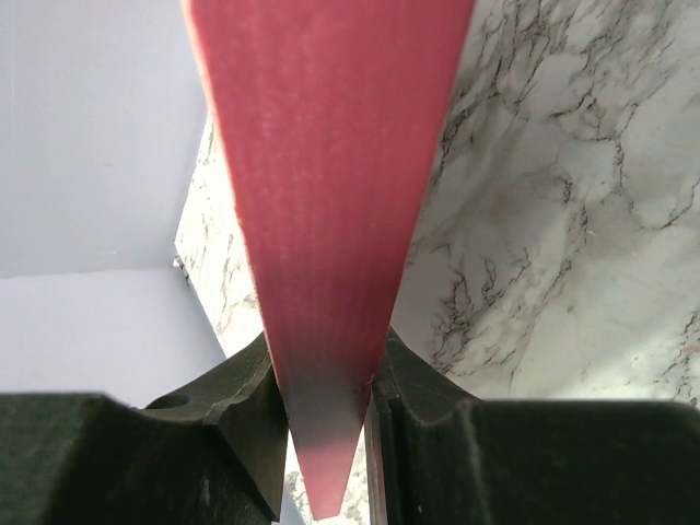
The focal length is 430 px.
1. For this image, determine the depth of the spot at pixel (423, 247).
0.367 m
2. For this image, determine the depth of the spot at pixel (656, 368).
0.247 m
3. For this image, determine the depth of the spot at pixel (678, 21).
0.229 m
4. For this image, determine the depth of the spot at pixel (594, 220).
0.266 m
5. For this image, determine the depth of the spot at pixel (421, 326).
0.374 m
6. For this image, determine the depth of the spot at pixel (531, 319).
0.301 m
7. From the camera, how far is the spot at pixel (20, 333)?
0.614 m
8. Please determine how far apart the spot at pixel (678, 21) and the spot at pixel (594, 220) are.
0.112 m
